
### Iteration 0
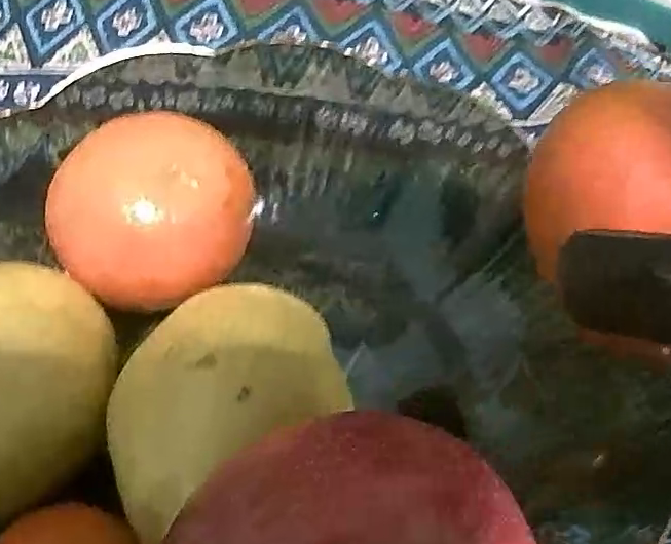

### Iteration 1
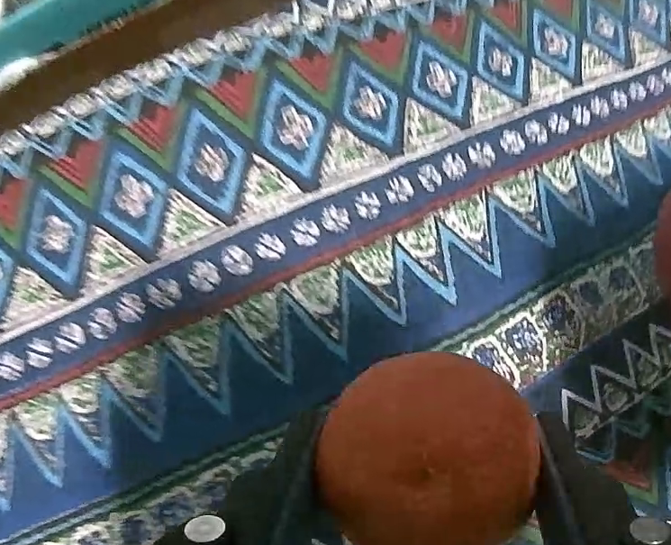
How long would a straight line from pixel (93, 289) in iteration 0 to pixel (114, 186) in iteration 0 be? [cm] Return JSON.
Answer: {"estimate_cm": 3.1}
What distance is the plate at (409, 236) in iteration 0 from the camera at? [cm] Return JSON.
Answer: {"estimate_cm": 21.9}
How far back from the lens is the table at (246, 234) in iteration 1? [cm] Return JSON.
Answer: {"estimate_cm": 21.3}
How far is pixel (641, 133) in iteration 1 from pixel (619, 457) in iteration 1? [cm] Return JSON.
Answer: {"estimate_cm": 15.7}
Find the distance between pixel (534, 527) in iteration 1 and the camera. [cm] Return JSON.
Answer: {"estimate_cm": 17.1}
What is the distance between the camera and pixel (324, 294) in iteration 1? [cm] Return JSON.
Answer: {"estimate_cm": 20.7}
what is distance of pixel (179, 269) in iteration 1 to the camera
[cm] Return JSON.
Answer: {"estimate_cm": 20.7}
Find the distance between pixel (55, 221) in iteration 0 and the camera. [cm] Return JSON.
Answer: {"estimate_cm": 17.1}
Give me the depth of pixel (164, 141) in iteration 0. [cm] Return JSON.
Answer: {"estimate_cm": 18.1}
